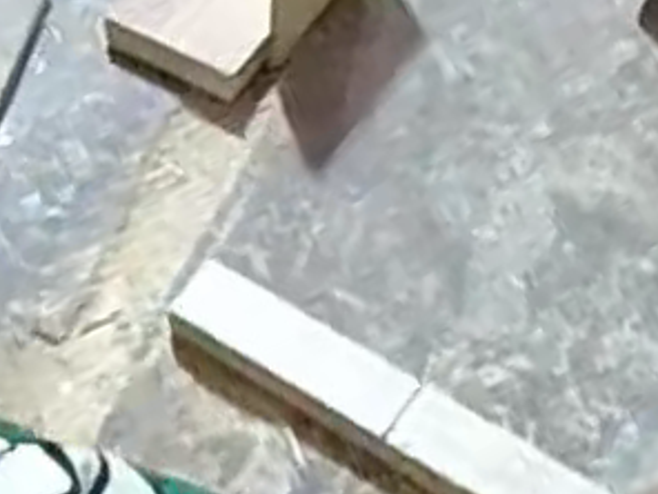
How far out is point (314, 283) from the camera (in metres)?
0.575

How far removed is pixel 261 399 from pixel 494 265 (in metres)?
0.115

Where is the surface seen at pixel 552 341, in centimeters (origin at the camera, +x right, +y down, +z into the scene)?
(8.5, 3.6, 57.3)

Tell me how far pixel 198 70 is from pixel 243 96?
2.3 cm

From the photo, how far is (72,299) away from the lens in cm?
56.2

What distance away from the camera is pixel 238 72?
62.3 cm

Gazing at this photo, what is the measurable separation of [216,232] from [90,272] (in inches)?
2.13

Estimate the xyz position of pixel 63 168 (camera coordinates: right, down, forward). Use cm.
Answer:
(-11.2, -3.3, 59.8)

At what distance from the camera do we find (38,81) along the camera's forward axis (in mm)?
618

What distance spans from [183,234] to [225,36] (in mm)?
98

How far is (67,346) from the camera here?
1.812 feet

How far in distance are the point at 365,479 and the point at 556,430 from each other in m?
0.074

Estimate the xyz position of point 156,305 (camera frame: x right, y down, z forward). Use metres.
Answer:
(-0.068, 0.023, 0.564)

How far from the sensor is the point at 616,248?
1.970ft

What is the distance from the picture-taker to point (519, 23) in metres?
0.665

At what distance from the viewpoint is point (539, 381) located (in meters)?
0.562

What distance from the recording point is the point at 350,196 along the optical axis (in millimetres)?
601

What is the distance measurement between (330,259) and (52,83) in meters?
0.148
